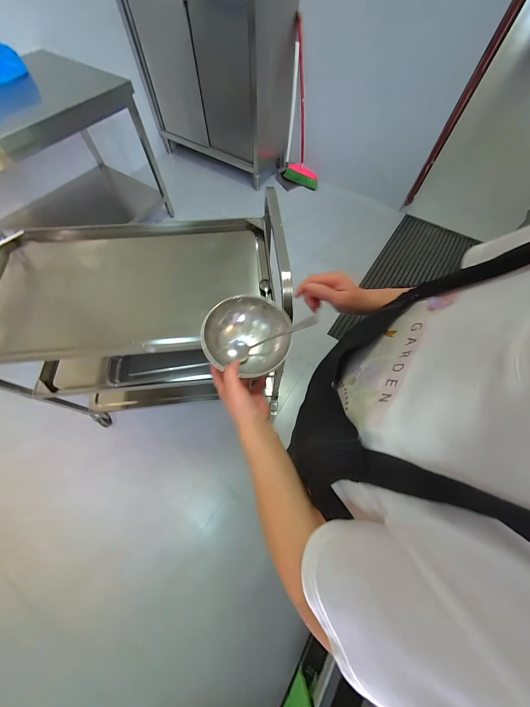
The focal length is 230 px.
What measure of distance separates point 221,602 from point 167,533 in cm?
38.5

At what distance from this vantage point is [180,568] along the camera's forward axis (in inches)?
43.18

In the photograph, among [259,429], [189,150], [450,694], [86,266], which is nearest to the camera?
[450,694]

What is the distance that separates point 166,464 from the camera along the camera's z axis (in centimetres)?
127.0

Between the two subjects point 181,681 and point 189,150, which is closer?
point 181,681

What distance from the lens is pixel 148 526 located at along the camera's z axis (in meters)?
1.152

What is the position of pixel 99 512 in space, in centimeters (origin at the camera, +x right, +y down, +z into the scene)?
(-80.6, 77.4, 113.0)

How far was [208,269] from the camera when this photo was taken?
0.836m

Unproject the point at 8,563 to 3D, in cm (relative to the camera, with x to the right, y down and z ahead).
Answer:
(-114.3, 93.5, 103.4)

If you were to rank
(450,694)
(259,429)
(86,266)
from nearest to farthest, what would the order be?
(450,694) → (259,429) → (86,266)

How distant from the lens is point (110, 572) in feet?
3.442

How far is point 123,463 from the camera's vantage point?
1.224 metres

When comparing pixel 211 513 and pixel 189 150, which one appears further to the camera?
pixel 189 150

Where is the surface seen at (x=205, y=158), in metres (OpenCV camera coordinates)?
(-0.558, -1.833, 2.191)

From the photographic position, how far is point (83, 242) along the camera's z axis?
0.825 meters

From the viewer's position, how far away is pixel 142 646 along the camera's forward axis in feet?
3.107

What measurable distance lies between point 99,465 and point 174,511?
1.490ft

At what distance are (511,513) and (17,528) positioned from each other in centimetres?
176.6

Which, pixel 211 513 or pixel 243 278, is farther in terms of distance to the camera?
pixel 211 513

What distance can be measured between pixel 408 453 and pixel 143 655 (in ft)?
4.878

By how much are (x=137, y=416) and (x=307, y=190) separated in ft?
7.830

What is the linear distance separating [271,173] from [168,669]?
3236 millimetres

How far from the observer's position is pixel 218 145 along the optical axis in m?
2.079
